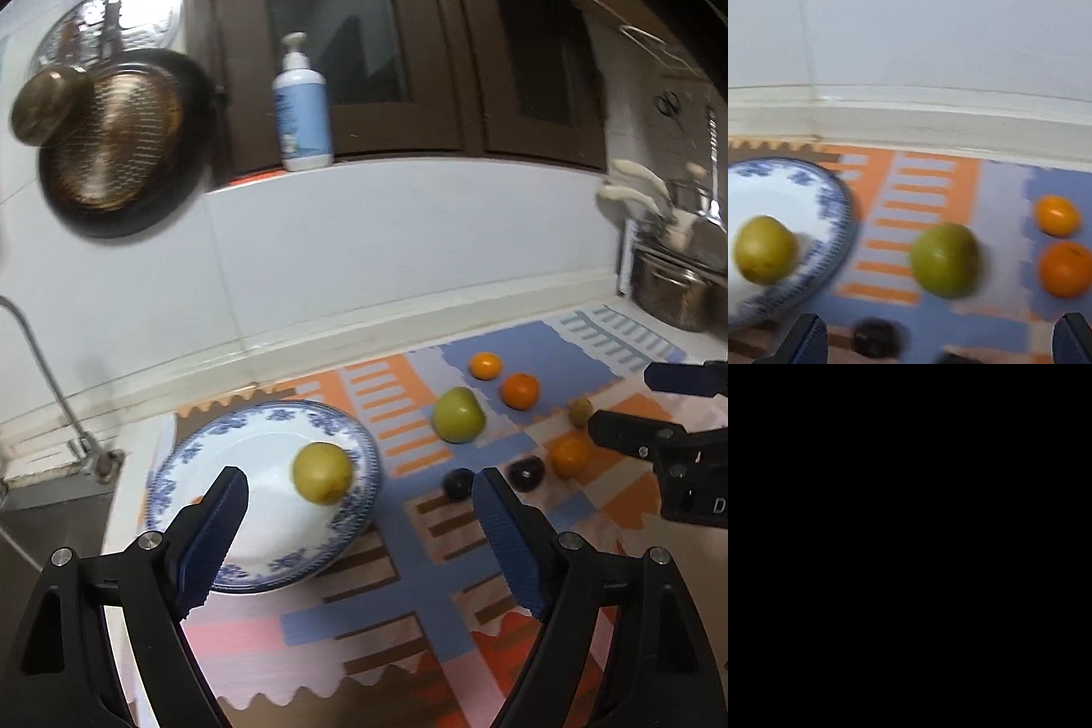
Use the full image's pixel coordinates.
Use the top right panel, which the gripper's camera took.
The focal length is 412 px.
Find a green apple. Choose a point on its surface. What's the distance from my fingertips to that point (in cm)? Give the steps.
Where the fingertips would meet: pixel (944, 320), depth ≈ 12.9 cm
Green apple: pixel (944, 259), depth ≈ 25.4 cm
Ahead = object depth - fingertip depth = 25.4 - 12.9 = 12.5 cm
Right of the fingertips ≈ 0.1 cm
Down from the fingertips ≈ -0.4 cm
Total distance = √(ahead² + right² + down²) = √(12.5² + 0.1² + (-0.4)²) = 12.5 cm
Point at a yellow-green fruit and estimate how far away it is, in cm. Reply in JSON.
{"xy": [764, 249], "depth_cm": 26.0}
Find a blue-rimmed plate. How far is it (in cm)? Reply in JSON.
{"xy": [827, 202], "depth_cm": 34.5}
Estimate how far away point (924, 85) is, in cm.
41.3
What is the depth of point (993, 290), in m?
0.282
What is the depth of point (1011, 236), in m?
0.326
